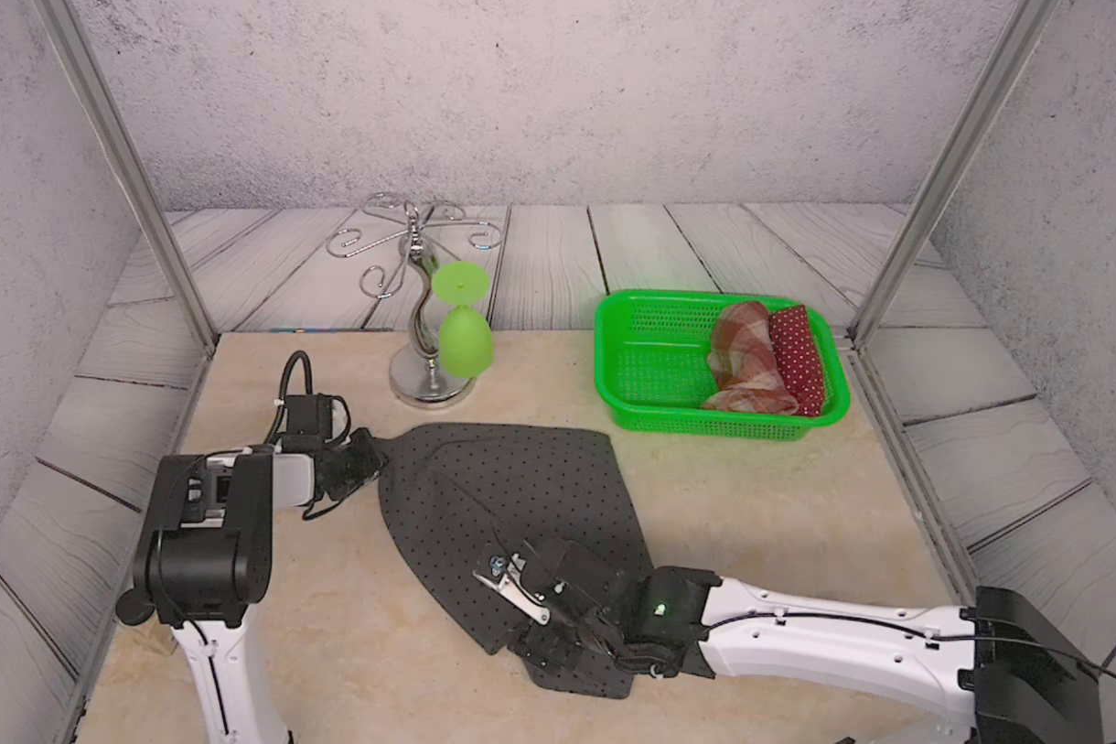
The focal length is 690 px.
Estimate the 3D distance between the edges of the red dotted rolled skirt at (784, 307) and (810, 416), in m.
0.208
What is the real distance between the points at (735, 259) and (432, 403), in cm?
56.3
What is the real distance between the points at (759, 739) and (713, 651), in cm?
37.7
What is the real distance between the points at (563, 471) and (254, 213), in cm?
62.5
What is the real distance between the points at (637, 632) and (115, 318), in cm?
83.8
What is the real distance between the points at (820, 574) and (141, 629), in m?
0.868
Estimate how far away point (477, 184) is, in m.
1.058
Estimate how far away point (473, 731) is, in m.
0.817
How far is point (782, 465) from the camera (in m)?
1.059
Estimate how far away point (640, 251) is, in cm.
115.1
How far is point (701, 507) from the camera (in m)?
1.009
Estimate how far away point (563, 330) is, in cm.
126.5
